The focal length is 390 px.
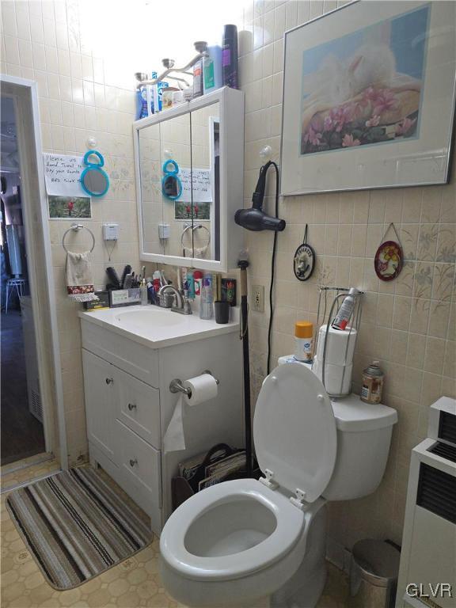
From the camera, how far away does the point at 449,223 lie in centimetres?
111

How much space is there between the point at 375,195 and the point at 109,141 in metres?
1.48

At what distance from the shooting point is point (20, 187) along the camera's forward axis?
2.00 m

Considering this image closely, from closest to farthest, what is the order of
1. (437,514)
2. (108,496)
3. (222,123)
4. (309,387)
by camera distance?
(437,514), (309,387), (222,123), (108,496)

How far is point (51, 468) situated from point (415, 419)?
74.5 inches

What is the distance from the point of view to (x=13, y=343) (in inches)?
98.2

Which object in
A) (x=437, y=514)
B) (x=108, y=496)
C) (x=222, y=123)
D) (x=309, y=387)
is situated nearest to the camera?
(x=437, y=514)

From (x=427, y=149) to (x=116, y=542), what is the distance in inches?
73.8

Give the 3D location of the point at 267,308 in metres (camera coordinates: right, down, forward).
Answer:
(0.17, 0.02, 1.70)

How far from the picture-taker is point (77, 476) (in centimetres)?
210

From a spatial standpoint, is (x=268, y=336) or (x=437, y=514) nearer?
(x=437, y=514)

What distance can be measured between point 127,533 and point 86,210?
61.6 inches

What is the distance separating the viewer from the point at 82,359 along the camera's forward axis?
214cm

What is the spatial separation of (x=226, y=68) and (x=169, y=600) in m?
2.08

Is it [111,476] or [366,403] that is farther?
[111,476]

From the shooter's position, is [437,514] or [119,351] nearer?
[437,514]

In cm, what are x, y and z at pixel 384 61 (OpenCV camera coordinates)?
(47, -72, 117)

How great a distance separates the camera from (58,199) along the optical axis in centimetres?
195

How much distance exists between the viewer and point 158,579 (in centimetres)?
150

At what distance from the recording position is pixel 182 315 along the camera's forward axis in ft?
6.57

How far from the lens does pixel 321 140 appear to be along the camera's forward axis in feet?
4.50

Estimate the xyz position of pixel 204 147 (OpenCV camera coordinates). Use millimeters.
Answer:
(-105, -705, 1764)

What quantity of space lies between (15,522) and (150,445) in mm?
762
